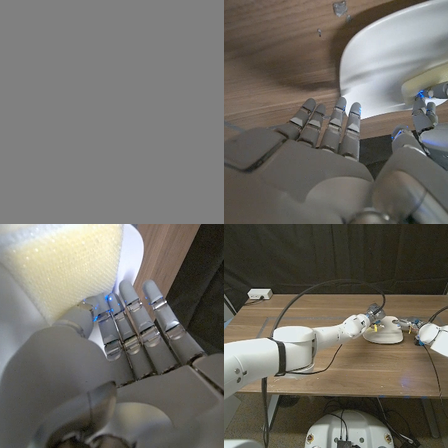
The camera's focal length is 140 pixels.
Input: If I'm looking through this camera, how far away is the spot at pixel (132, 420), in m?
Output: 0.055 m
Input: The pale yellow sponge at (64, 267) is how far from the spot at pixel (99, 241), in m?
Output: 0.031 m
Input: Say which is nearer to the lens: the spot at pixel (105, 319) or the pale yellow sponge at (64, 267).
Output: the pale yellow sponge at (64, 267)
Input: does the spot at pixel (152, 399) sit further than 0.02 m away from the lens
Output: yes
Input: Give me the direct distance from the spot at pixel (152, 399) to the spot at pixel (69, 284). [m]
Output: 0.093 m
